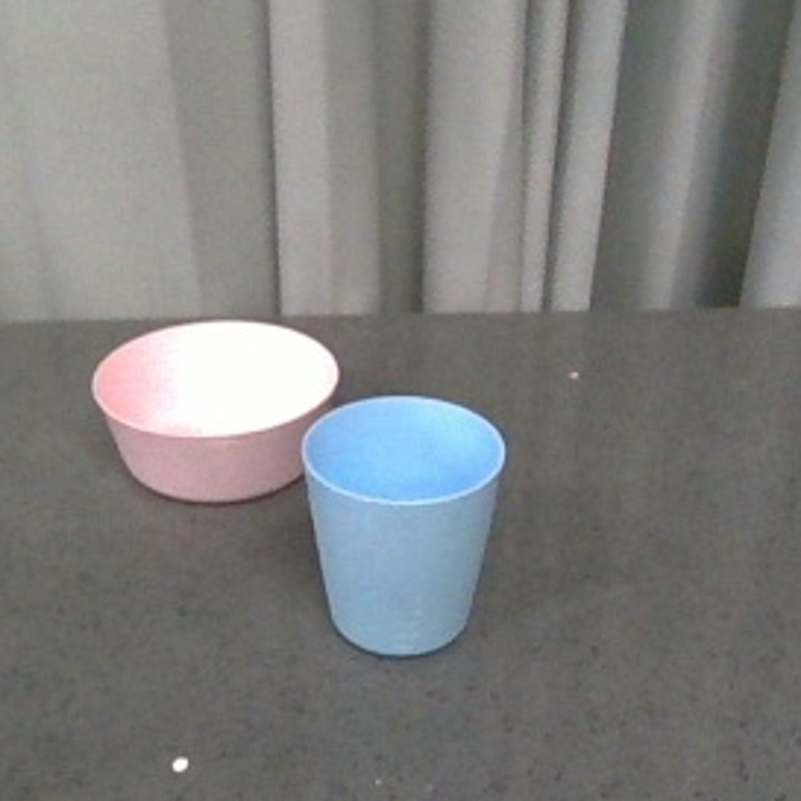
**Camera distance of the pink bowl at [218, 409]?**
24.8 inches

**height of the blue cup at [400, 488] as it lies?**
3.2 inches

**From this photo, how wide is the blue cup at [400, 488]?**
2.5 inches

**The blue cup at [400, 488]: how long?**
4.1 inches

